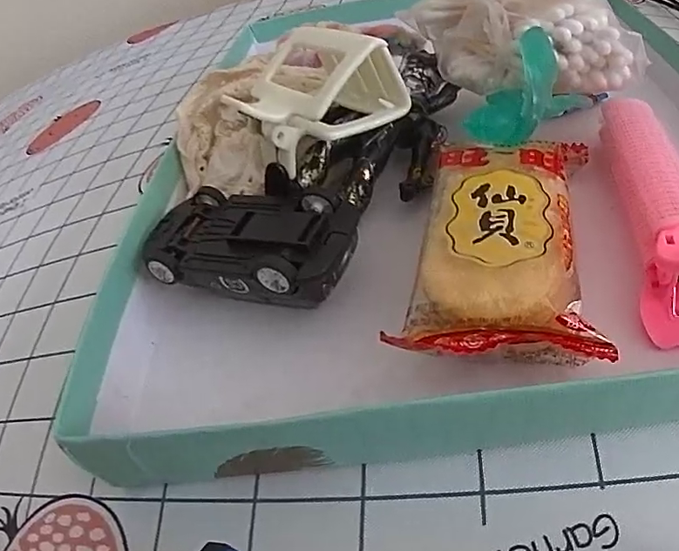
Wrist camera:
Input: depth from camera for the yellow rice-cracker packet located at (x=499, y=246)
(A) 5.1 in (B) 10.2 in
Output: A
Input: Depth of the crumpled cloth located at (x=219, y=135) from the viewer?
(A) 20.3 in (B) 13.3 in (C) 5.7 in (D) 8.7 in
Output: D
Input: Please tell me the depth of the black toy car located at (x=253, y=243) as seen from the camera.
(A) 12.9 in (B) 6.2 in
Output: B
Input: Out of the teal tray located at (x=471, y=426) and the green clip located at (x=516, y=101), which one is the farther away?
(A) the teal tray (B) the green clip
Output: B
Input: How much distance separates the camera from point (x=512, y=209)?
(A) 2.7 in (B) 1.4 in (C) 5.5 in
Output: C
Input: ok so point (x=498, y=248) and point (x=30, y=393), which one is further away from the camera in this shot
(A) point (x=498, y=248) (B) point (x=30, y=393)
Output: B
